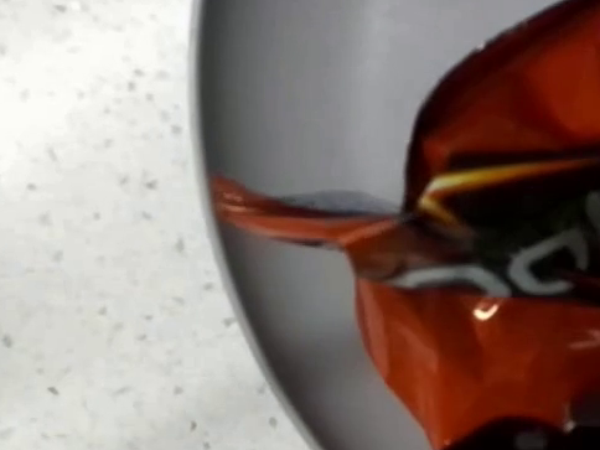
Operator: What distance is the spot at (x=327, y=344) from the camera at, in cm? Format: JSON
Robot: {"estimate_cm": 21.5}
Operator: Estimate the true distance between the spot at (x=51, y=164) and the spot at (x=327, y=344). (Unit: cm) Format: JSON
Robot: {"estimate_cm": 8.1}
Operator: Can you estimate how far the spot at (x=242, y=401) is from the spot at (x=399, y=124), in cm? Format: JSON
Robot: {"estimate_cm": 8.1}
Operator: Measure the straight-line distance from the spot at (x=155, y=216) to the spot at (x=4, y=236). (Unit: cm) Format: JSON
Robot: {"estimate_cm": 4.0}
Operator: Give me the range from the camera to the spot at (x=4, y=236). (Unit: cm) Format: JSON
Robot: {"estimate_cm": 24.5}
